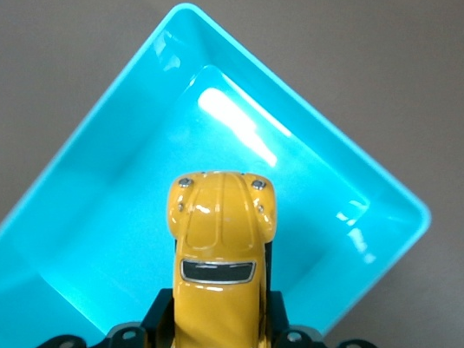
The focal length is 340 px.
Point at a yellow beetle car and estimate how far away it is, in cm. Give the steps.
Position in the image: (222, 212)
Edge pixels: (173, 282), (267, 282)
Size in pixels = 267 - 173 = 94 px
Actual size: about 3.8 cm
Distance = focal length * actual size / size in pixels = 340 * 3.8 / 94 = 13.7 cm
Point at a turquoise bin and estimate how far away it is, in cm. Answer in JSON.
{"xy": [77, 263], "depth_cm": 37.0}
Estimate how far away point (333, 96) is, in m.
0.33
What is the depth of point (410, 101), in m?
0.33
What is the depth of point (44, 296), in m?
0.36
